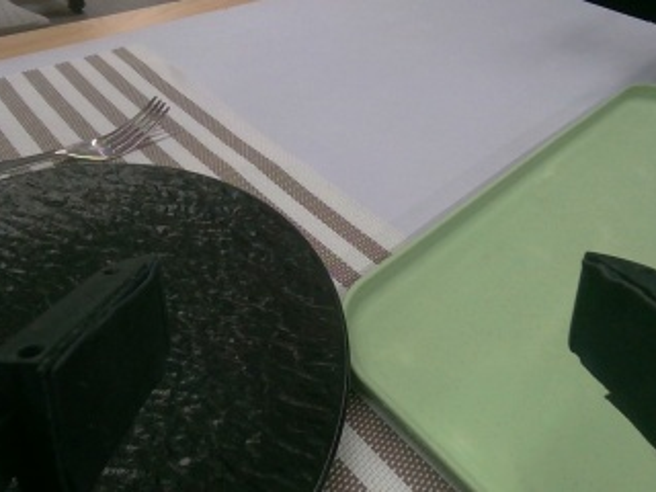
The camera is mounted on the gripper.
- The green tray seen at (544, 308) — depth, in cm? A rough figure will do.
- Roughly 21 cm.
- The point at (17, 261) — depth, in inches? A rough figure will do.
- 7 in from the camera.
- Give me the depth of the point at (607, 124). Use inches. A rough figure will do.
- Maybe 13 in.
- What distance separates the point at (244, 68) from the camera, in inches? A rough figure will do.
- Depth: 14 in.
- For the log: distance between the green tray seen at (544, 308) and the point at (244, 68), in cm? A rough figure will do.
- Straight line: 28 cm.
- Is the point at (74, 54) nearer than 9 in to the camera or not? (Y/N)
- N
